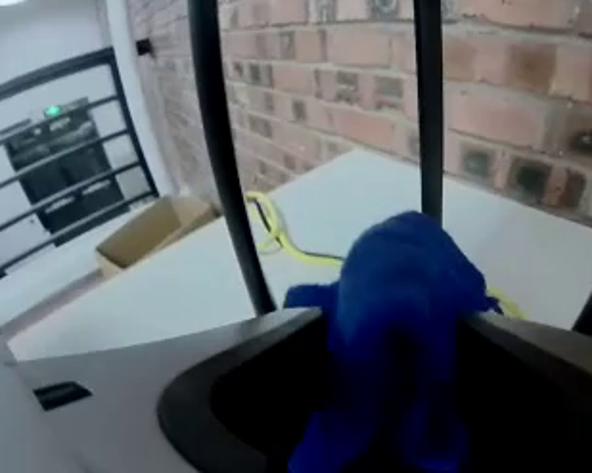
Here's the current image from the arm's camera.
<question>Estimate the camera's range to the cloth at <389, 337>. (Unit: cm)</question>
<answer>about 8.6 centimetres</answer>
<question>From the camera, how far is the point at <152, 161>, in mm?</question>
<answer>about 1383 millimetres</answer>
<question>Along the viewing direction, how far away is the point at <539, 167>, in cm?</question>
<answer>about 21.5 centimetres</answer>
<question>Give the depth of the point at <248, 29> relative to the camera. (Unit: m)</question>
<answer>about 0.510 metres</answer>
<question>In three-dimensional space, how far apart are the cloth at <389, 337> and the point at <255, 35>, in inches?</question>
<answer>about 23.4 inches</answer>
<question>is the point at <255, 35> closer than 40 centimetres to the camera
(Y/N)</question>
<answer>N</answer>
